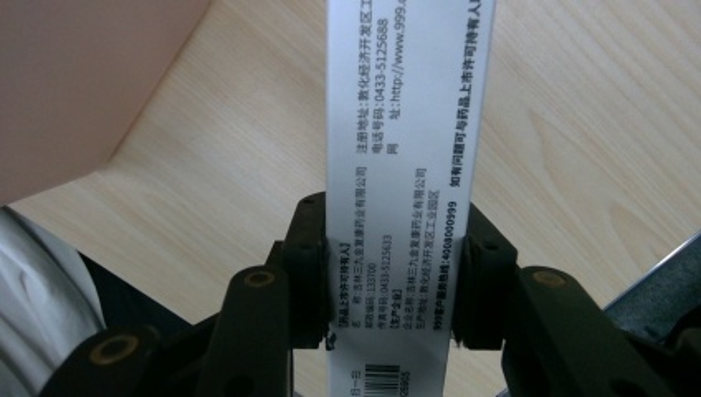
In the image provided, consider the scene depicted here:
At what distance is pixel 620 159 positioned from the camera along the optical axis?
0.222m

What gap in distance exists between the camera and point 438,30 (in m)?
0.067

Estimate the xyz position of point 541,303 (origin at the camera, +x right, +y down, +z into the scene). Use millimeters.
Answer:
(34, 19, 63)

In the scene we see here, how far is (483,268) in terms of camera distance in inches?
2.90

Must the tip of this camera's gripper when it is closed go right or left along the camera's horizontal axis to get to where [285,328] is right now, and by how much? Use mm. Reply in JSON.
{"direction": "left", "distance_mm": 19}

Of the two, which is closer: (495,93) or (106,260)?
(495,93)

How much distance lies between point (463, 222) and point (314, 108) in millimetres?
153

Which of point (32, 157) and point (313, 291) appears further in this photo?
point (32, 157)

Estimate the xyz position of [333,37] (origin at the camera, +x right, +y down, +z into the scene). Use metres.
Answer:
(-0.003, -0.030, 0.068)

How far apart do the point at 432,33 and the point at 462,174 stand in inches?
1.12

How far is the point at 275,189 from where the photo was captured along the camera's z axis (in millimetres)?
229

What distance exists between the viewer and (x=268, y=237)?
9.43 inches

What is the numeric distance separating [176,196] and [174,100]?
6.0 cm

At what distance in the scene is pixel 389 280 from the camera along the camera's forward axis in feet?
0.274

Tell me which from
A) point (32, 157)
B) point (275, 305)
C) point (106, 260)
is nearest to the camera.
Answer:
point (275, 305)

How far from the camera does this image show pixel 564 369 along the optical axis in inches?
1.95

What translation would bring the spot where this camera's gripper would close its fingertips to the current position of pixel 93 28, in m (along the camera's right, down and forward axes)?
(-0.100, -0.067, 0.014)

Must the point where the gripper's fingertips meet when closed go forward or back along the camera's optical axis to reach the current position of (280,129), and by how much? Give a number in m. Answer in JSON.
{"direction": "forward", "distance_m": 0.105}

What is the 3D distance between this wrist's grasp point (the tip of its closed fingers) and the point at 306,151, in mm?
120

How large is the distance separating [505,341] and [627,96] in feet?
0.685

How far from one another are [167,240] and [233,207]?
2.08 inches

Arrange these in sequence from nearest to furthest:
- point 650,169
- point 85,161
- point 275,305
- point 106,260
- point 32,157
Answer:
point 275,305, point 32,157, point 85,161, point 650,169, point 106,260

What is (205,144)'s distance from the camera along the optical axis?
220 mm

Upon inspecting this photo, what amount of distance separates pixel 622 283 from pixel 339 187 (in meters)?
0.263

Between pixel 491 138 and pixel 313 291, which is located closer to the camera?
pixel 313 291

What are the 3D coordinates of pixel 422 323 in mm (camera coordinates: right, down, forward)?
(18, 30, 87)

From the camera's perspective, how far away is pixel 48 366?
0.291m
